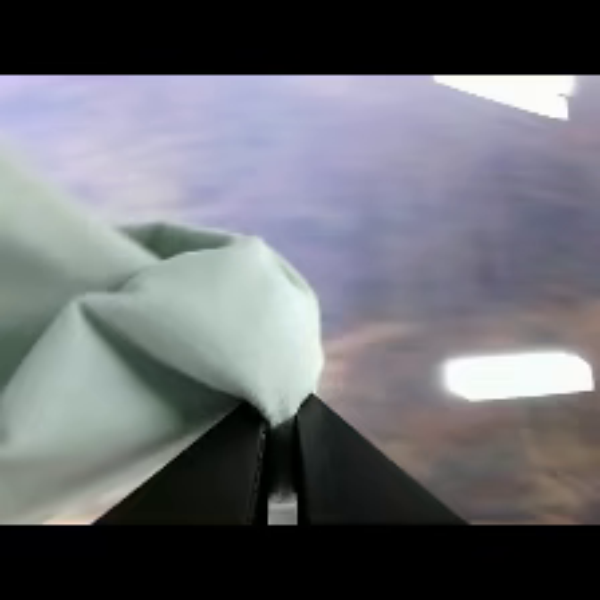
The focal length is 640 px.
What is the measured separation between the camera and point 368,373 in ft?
1.441

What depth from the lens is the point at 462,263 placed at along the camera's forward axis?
0.512 m

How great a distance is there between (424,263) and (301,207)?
4.48 inches

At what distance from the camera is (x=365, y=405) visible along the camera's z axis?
0.433 m

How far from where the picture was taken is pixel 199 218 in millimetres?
396

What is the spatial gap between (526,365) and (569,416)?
6.3cm

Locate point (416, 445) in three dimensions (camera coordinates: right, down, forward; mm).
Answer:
(95, 95, 449)

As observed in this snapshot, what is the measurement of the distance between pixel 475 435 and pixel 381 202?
187mm

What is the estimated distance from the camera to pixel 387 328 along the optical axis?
0.460 metres

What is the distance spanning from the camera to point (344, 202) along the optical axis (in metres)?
0.455

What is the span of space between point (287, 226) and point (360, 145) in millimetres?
93

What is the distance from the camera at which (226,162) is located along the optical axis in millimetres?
414

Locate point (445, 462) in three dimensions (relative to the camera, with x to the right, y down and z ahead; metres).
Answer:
(0.119, 0.109, 0.459)

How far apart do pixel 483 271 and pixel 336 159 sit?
0.160 meters

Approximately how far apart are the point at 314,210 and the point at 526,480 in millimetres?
268

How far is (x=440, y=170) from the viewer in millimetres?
514

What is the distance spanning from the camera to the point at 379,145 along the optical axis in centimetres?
48.1

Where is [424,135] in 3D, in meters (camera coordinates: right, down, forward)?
(0.115, -0.138, 0.509)
